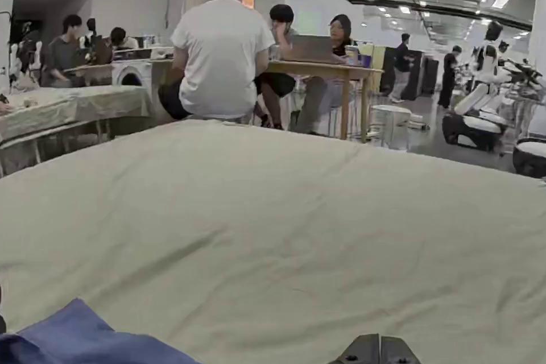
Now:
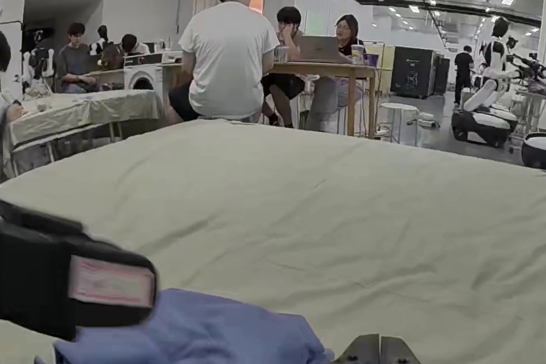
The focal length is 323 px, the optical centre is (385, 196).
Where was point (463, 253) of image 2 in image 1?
[479, 270]
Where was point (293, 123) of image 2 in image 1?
[283, 123]
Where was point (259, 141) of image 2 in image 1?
[254, 145]
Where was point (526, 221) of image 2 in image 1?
[534, 234]
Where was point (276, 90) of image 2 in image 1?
[267, 89]
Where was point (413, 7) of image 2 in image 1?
[403, 8]
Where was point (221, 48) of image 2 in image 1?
[214, 45]
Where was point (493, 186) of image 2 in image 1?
[497, 197]
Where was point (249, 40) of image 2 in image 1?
[243, 37]
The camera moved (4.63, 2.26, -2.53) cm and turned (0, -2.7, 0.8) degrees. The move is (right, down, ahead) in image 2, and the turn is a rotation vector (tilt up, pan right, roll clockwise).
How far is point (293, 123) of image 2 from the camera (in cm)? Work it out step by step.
In image 1: (283, 123)
Lens distortion: small
Corrected for the turn = (283, 123) rotated by (0, 2.7, -0.8) degrees = (299, 125)
Shift in x = 299 - 293 = 6 px, too small to triangulate
Depth by eye ~ 282.0 cm
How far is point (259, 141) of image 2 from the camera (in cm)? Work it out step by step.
In image 1: (254, 145)
Lens distortion: too large to triangulate
Depth by eye ~ 101.4 cm
